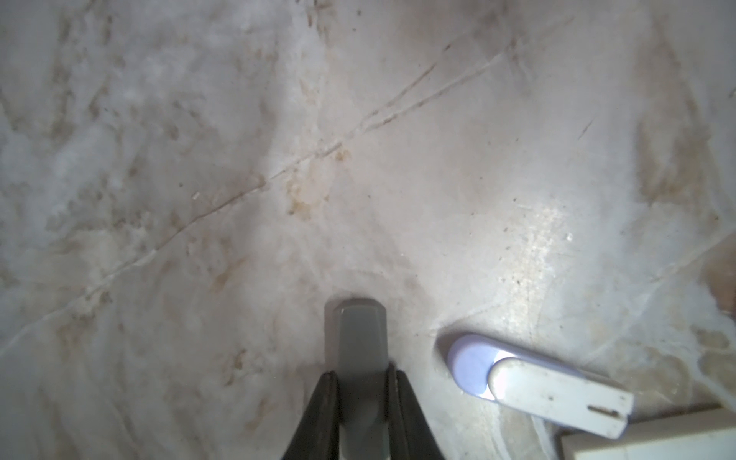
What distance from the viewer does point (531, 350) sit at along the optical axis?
0.087m

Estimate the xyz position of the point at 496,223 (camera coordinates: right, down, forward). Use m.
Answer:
(0.043, -0.004, 0.085)

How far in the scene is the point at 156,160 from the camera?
0.295ft

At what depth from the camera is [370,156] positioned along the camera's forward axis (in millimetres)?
86

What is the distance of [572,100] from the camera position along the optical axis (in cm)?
8.1

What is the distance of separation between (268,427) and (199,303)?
0.161 ft

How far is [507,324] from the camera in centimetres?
8.7

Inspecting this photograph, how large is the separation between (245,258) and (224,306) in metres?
0.018

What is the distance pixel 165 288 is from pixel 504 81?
133mm

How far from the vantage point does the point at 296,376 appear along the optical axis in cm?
9.2

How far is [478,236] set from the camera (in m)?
0.085

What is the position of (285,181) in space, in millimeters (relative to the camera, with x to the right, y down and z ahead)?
(-27, -17, 88)

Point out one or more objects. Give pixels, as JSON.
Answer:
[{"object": "grey usb flash drive", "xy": [360, 339]}]

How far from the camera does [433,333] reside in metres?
0.088

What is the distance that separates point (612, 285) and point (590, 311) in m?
0.010
